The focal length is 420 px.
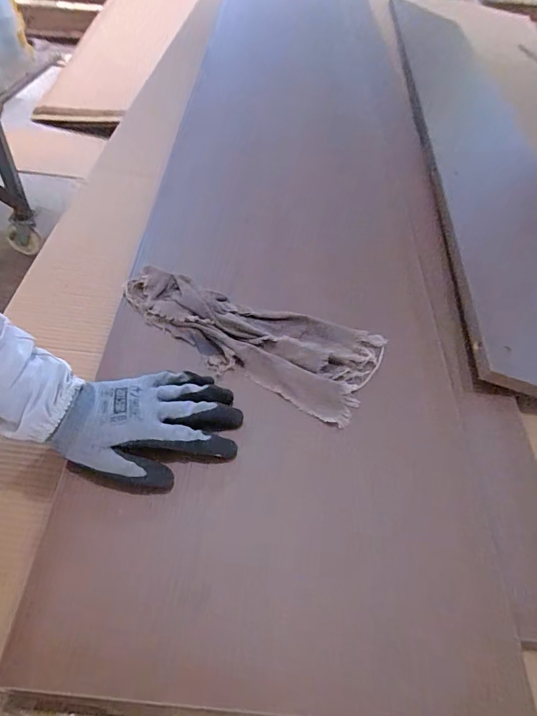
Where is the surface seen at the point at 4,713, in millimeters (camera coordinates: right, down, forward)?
(-196, 263, 287)

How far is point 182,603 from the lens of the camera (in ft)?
1.07

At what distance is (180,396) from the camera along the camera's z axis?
0.40 m

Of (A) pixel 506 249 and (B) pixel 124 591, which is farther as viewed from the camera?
(A) pixel 506 249

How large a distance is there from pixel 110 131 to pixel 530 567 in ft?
7.96

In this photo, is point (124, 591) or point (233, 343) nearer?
point (124, 591)

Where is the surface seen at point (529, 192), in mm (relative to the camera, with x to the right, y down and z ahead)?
(488, -310, 846)

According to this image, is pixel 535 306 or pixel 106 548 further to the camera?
pixel 535 306

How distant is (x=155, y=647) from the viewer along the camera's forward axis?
0.30 m

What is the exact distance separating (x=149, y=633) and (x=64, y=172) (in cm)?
241.2

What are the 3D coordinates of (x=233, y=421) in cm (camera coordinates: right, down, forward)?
(-3.6, 6.3, 40.8)

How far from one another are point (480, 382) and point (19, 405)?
0.47 meters

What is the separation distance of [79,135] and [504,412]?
8.001ft

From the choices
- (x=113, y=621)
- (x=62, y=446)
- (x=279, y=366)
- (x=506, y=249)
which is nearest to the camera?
(x=113, y=621)

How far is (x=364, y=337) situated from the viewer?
0.49 m

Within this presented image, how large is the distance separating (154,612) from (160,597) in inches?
0.45

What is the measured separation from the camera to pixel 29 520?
1.213ft

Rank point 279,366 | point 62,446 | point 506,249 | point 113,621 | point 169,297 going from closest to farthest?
point 113,621, point 62,446, point 279,366, point 169,297, point 506,249

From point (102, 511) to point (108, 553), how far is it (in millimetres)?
36

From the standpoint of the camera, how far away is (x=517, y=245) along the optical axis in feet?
2.93

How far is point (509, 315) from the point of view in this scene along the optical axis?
976 mm

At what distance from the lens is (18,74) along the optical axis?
1.31 meters

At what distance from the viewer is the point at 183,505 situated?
365mm
